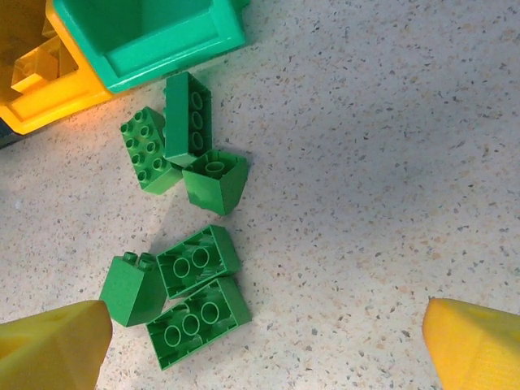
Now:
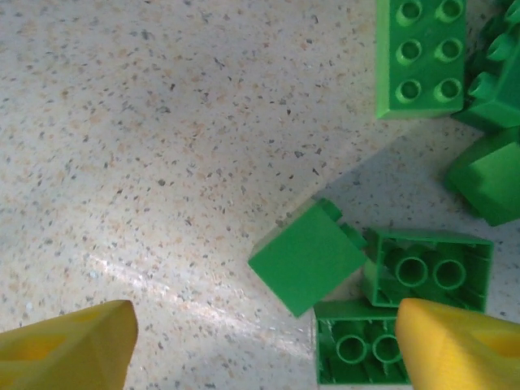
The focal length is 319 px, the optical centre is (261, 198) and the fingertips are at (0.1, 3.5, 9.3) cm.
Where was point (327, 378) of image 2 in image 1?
[165, 363]
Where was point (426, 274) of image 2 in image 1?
[189, 264]
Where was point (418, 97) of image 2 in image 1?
[150, 176]
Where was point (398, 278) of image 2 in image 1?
[176, 275]
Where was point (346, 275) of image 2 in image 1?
[137, 287]
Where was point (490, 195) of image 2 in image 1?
[205, 200]
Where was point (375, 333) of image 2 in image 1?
[179, 317]
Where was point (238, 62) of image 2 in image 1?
[95, 209]
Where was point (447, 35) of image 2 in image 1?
[147, 142]
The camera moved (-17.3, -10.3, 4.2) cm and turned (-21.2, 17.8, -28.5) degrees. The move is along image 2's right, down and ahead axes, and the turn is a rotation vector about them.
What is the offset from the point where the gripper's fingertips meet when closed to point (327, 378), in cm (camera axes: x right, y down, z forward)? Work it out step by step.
Match in image 1: (165, 363)
Lens distortion: small
Corrected for the turn = (165, 363) rotated by (21.2, -17.8, 28.5) degrees = (11, 158)
Disparity in x = 11 − 327 = -316 px
Pixels from centre = 11 − 261 = -250 px
Depth = (focal length × move right − pixels from centre × move ahead) ÷ disparity = (319 × (-17.3) − (-250) × 4.2) ÷ (-316) = (-5518.7 − (-1050)) ÷ (-316) = -4468.7 ÷ (-316) = 14.1 cm
Right of the camera = (x − centre x) × depth ÷ focal length = (327 − 261) × 14.1 ÷ 319 = 2.9 cm
Down from the camera = (y − centre y) × depth ÷ focal length = (378 − 198) × 14.1 ÷ 319 = 8.0 cm
Offset = (right, down, depth) − fingertips = (2.9, 8.0, 14.1) − (0.1, 3.5, 9.3) = (2.8, 4.5, 4.8) cm
Between the fingers? no
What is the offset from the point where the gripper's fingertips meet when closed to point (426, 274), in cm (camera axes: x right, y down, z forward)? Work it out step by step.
Match in image 1: (189, 264)
Lens distortion: small
Corrected for the turn = (189, 264) rotated by (21.2, -17.8, 28.5) degrees = (78, 73)
Disparity in x = 78 − 426 = -348 px
Pixels from centre = 78 − 261 = -183 px
Depth = (focal length × move right − pixels from centre × move ahead) ÷ disparity = (319 × (-17.3) − (-183) × 4.2) ÷ (-348) = (-5518.7 − (-768.6)) ÷ (-348) = -4750.1 ÷ (-348) = 13.6 cm
Right of the camera = (x − centre x) × depth ÷ focal length = (426 − 261) × 13.6 ÷ 319 = 7.0 cm
Down from the camera = (y − centre y) × depth ÷ focal length = (274 − 198) × 13.6 ÷ 319 = 3.2 cm
Offset = (right, down, depth) − fingertips = (7.0, 3.2, 13.6) − (0.1, 3.5, 9.3) = (6.9, -0.3, 4.3) cm
Between the fingers? no
